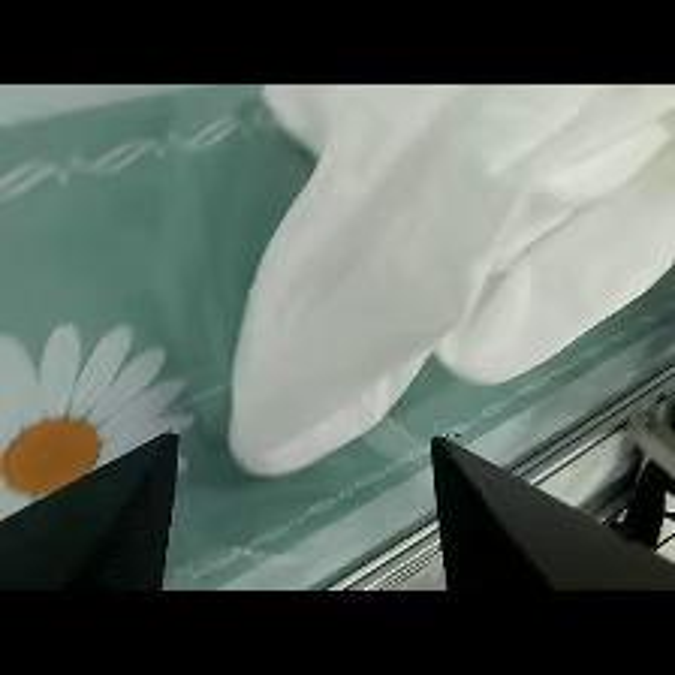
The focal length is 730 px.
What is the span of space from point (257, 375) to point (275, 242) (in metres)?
0.06

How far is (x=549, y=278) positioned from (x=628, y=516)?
0.33 metres

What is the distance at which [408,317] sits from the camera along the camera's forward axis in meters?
0.36

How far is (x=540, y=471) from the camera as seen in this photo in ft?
1.71

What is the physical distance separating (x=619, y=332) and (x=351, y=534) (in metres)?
0.25

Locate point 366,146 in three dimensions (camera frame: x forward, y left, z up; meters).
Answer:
(0.298, -0.021, 0.084)

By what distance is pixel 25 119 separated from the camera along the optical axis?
21.4 cm

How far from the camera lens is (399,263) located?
0.34 meters

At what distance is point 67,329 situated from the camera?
252mm

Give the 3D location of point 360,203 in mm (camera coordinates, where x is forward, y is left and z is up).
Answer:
(310, -19, 62)

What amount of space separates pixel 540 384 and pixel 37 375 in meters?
0.34

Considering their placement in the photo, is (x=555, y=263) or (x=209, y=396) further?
(x=555, y=263)

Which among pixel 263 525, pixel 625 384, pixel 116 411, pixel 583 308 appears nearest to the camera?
pixel 116 411

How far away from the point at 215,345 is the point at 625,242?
0.969 feet

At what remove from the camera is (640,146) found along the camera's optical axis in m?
0.42

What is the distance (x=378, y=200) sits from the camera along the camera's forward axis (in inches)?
12.42

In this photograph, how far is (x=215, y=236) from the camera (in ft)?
0.90

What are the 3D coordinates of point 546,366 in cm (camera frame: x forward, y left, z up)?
(48.0, -15.4, -1.1)

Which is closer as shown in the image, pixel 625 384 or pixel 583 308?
pixel 583 308

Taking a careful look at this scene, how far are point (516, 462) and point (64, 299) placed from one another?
14.38 inches

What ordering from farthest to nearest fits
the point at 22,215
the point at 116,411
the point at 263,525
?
the point at 263,525
the point at 116,411
the point at 22,215

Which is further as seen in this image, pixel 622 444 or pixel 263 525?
pixel 622 444

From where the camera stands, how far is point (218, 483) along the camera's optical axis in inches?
13.22
